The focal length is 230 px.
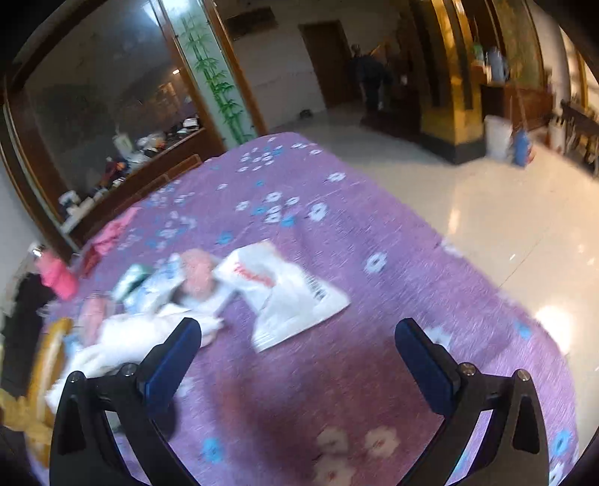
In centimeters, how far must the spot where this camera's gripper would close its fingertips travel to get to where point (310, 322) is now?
3.0

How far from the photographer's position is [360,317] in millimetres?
160

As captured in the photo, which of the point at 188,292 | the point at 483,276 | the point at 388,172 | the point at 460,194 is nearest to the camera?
the point at 483,276

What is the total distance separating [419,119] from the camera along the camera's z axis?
1.93 metres

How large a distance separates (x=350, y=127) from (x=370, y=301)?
326.9cm

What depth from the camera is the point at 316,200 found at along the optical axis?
0.28 meters

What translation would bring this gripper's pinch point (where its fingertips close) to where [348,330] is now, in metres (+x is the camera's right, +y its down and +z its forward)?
(0.035, 0.020, 0.027)

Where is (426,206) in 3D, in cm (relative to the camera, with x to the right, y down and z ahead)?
(84.1, -30.1, 132.3)

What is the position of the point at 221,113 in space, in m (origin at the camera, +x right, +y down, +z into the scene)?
(-0.445, -0.804, 1.102)

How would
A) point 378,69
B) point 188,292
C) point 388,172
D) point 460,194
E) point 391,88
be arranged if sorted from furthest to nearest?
point 391,88 > point 378,69 > point 388,172 > point 460,194 > point 188,292

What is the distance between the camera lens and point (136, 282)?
21.7 centimetres

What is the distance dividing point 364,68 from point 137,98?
2.50 metres

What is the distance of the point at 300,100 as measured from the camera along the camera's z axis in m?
3.72

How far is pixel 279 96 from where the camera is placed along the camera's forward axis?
3563 millimetres

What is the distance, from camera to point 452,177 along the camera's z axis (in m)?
1.45

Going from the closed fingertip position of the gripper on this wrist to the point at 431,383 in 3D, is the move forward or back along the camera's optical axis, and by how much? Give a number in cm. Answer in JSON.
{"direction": "back", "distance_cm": 6.3}

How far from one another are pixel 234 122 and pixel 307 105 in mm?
3434

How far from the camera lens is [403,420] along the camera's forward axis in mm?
97

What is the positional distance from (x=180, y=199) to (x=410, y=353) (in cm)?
55.0

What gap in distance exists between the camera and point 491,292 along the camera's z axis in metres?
0.13

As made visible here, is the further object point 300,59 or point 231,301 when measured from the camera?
point 300,59

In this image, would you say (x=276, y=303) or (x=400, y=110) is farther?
(x=400, y=110)

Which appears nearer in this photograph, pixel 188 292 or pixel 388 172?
pixel 188 292

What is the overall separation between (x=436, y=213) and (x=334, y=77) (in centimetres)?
393.5

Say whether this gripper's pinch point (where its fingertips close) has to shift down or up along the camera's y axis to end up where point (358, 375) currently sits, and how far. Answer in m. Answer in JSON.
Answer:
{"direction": "down", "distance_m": 0.043}

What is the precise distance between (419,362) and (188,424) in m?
0.17

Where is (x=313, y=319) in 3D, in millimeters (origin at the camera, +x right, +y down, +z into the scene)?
(10, 47, 156)
